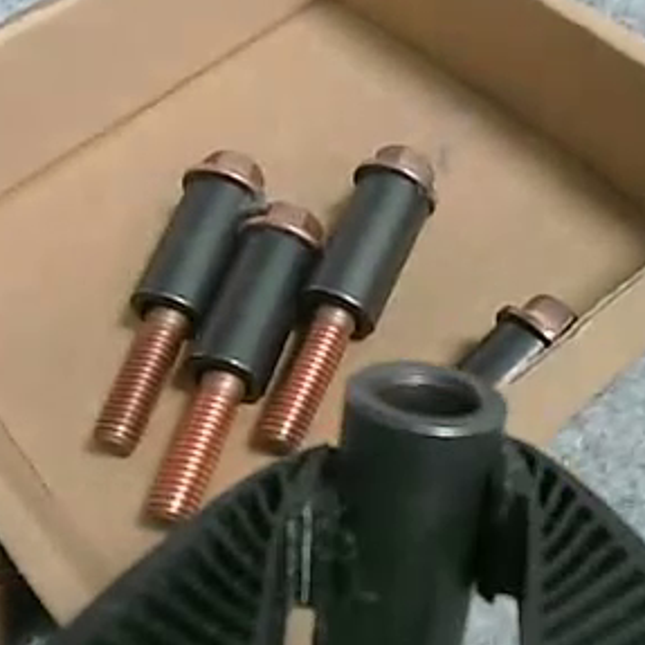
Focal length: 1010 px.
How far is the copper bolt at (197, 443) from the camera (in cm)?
19.4
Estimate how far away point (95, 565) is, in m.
0.18
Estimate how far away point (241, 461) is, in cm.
20.2
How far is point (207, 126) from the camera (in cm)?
26.2
